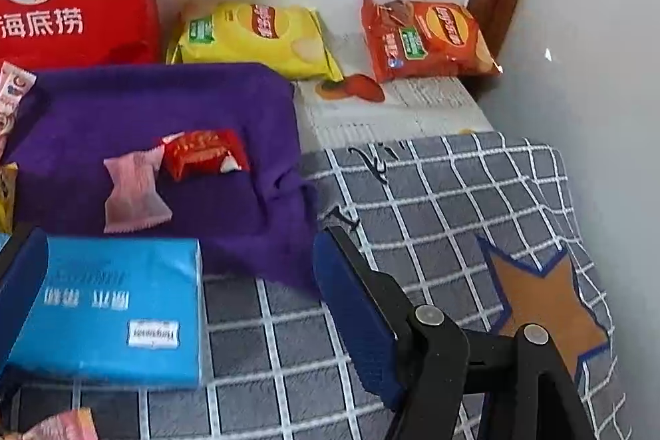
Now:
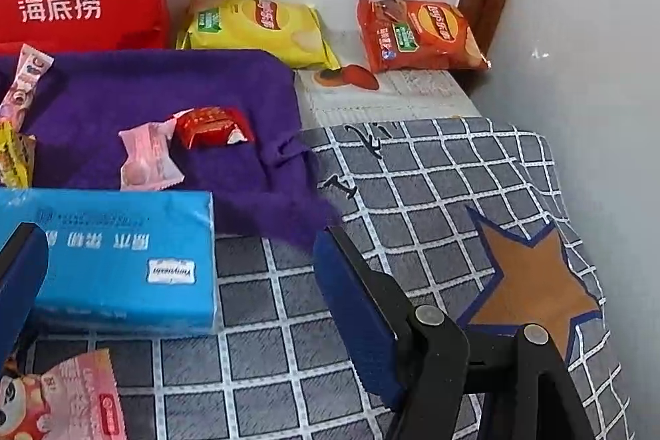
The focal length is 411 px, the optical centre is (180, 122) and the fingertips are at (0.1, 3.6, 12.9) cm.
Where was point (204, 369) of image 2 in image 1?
[193, 421]
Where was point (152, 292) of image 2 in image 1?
[133, 355]
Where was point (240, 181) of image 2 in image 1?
[233, 217]
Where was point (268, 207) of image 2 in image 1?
[262, 249]
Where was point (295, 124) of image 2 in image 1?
[294, 151]
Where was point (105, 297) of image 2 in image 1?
[85, 358]
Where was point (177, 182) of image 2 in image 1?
[165, 220]
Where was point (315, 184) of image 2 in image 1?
[315, 217]
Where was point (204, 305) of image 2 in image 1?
[189, 369]
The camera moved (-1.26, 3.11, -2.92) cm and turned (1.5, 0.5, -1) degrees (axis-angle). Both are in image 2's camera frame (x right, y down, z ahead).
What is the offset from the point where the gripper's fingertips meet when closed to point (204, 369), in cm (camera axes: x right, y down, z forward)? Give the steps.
In image 1: (193, 421)
Lens distortion: too large to triangulate
Depth by eye ≈ 22.4 cm
Right of the camera ≈ 1.5 cm
Down from the camera ≈ 15.5 cm
From the fingertips = (right, down, depth) - fingertips = (1.5, 15.5, 22.4) - (0.1, 3.6, 12.9) = (1.4, 11.9, 9.5) cm
Between the fingers? no
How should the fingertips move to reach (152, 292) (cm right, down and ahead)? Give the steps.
In image 1: (133, 355)
Lens distortion: too large to triangulate
Depth by eye ≈ 21.2 cm
Right of the camera ≈ -1.5 cm
Down from the camera ≈ 9.4 cm
From the fingertips = (right, down, depth) - fingertips = (-1.5, 9.4, 21.2) - (0.1, 3.6, 12.9) = (-1.6, 5.8, 8.3) cm
Between the fingers? no
